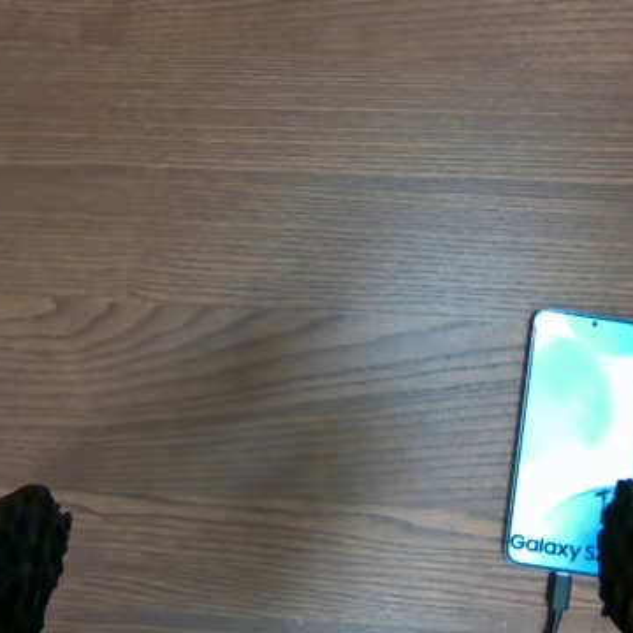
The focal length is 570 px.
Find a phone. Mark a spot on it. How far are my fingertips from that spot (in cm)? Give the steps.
Where the fingertips would meet: pixel (333, 519), depth ≈ 9.5 cm
Phone: pixel (589, 350), depth ≈ 35.5 cm
Ahead = object depth - fingertip depth = 35.5 - 9.5 = 26.0 cm
Right of the fingertips ≈ 15.7 cm
Down from the fingertips ≈ -1.3 cm
Total distance = sqrt(ahead^2 + right^2 + down^2) = sqrt(26.0^2 + 15.7^2 + (-1.3)^2) = 30.4 cm
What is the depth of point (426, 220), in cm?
37.1
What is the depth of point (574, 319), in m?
0.36
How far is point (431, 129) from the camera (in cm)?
37.6
